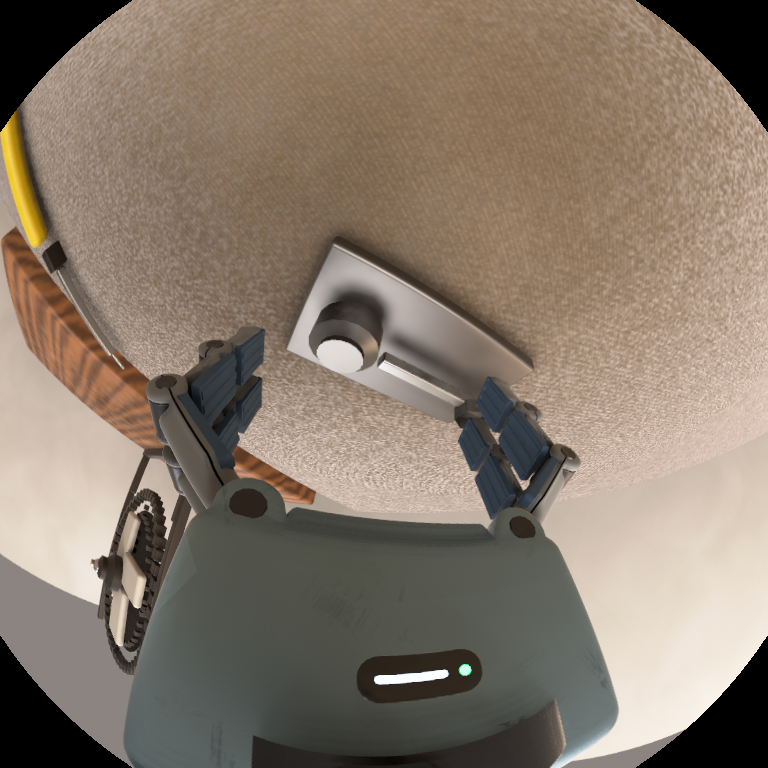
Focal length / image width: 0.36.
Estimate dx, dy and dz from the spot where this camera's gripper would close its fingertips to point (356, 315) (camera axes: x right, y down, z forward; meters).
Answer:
(-0.009, -0.042, 0.003)

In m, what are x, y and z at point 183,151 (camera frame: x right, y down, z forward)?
(-0.117, -0.135, 0.089)

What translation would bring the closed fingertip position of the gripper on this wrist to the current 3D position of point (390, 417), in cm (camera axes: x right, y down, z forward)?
(1.3, 3.0, 12.8)

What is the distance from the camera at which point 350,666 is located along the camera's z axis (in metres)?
0.023

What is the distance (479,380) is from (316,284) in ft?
0.430

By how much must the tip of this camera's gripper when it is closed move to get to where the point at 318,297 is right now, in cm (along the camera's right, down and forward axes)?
(-3.3, -5.6, 0.9)

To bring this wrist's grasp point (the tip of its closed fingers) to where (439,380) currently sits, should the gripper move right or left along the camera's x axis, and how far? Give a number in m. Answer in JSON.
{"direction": "right", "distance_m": 0.045}

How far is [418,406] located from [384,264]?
0.128 meters

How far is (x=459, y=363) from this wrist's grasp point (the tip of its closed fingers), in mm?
72

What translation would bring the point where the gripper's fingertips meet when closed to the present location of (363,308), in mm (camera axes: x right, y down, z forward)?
(-5, -48, 8)

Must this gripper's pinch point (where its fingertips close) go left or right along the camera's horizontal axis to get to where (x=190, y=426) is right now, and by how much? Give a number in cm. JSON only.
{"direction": "left", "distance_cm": 4.3}

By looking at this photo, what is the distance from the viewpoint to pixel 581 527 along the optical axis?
2.213 feet

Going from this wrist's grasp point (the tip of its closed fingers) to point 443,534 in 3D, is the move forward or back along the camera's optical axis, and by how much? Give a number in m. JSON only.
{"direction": "back", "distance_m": 0.095}

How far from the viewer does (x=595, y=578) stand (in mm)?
540

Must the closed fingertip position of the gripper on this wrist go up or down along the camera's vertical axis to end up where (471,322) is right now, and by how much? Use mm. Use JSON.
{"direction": "up", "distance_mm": 41}

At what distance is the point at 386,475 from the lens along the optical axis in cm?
41.8

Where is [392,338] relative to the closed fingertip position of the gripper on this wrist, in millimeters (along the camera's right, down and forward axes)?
(12, -33, 28)

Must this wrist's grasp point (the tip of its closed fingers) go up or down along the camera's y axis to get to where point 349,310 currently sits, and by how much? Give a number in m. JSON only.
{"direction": "up", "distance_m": 0.046}

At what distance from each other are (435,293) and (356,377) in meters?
0.093

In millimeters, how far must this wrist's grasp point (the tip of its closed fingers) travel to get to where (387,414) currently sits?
127
